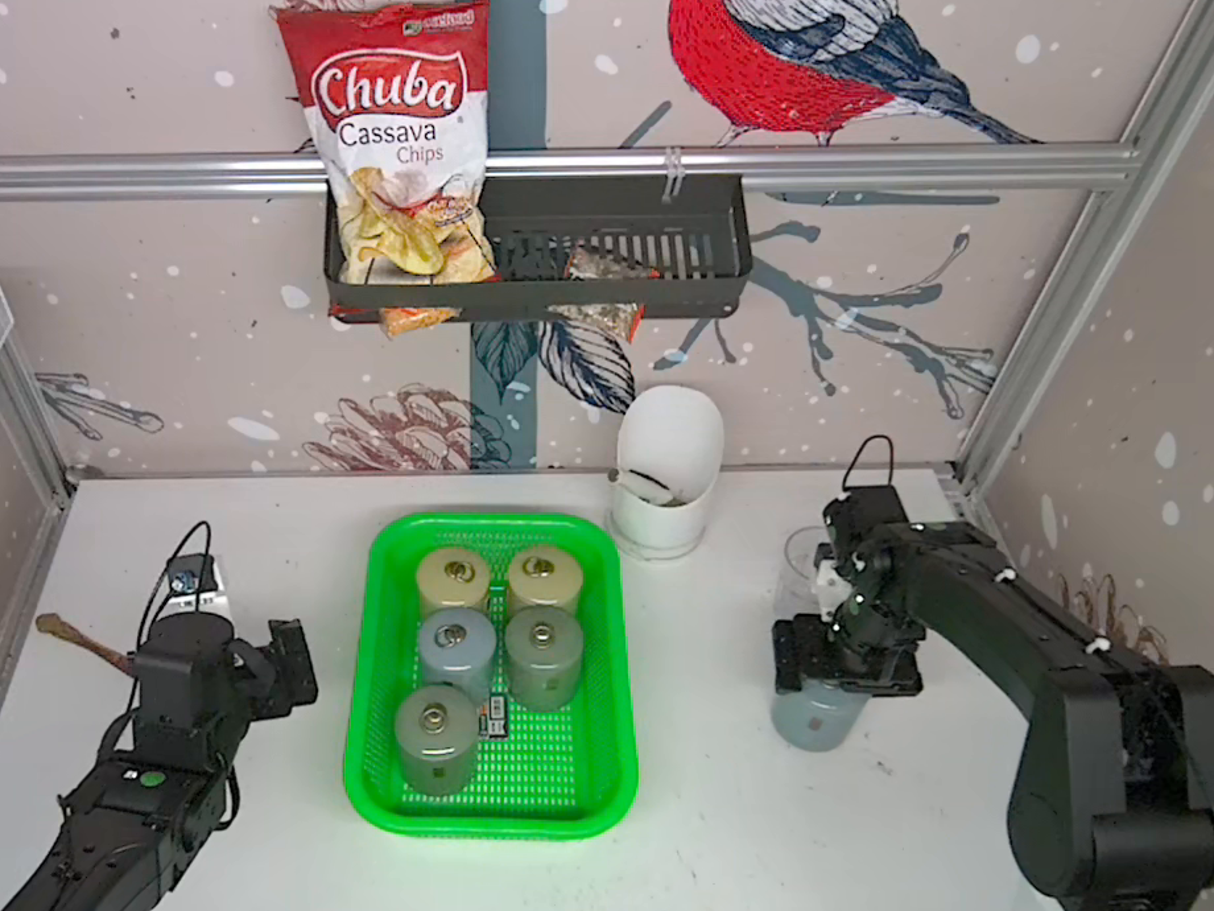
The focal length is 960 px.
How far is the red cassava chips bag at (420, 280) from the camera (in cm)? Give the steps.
Physical span ≈ 14.1 cm
Endpoints: (345, 283), (496, 277)
Span in pixels = √((496 − 345)² + (283 − 277)²) = 151 px
Distance from the camera = focal length × physical span ÷ span in pixels = 960 × 14.1 ÷ 151 = 89.6 cm
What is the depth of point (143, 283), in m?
1.074
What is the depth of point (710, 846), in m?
0.912
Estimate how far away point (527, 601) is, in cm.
100.3
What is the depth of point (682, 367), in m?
1.177
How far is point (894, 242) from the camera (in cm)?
106.0
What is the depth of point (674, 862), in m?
0.907
